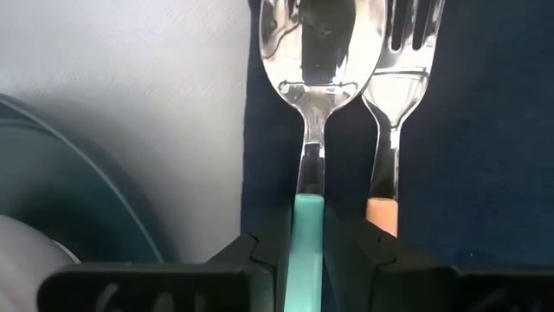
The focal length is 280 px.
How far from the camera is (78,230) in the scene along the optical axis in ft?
0.439

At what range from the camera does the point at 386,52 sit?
8.7 centimetres

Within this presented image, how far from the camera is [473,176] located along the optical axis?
9.4cm

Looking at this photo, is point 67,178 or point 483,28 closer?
point 483,28

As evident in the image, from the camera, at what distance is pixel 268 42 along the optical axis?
0.294 ft

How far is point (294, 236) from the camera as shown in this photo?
0.314 feet

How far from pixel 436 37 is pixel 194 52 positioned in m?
0.083

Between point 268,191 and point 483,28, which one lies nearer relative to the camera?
point 483,28

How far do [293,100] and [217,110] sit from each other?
1.31 inches

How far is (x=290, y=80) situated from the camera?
3.58 inches

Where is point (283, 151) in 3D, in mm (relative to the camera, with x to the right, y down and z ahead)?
(2, -2, 106)

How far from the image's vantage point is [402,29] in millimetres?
85

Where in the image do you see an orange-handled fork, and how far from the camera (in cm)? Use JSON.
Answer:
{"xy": [387, 104], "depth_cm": 9.1}

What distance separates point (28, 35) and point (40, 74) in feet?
0.054

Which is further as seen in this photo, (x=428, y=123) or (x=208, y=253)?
(x=208, y=253)

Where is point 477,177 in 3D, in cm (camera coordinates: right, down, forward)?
(6.7, 0.7, 9.4)

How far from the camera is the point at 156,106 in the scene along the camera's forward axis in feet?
0.378

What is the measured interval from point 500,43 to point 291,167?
2.99 inches

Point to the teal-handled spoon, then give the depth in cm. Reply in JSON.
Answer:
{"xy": [318, 52], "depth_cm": 8.7}
